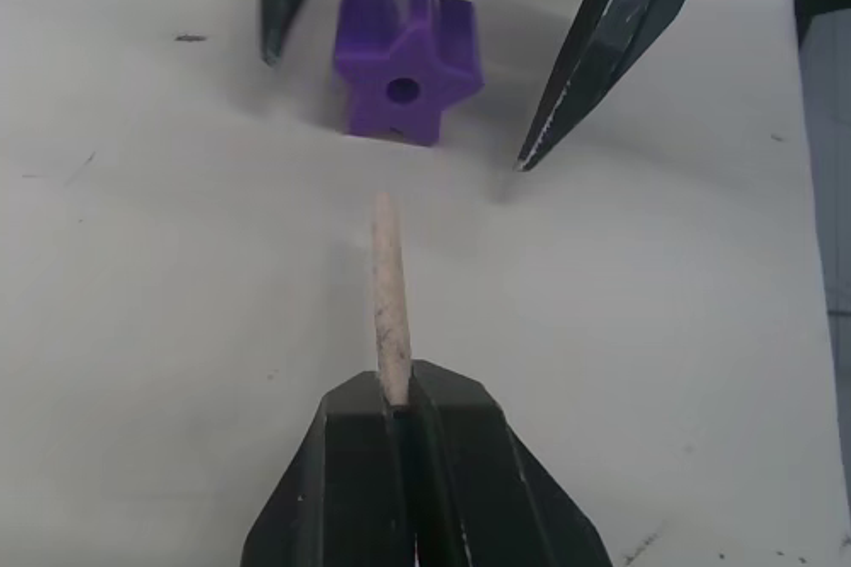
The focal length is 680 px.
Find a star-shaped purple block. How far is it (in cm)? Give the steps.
Position in the image: (405, 72)
Edge pixels: (331, 58), (477, 41)
Apparent size = sqrt((477 - 331)^2 + (58 - 41)^2) = 147 px
Physical size ≈ 3.3 cm
Depth = focal length * physical size / apparent size = 680 * 3.3 / 147 = 15.3 cm
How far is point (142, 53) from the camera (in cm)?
16.5
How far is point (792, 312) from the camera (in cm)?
14.9
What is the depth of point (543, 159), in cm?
16.0
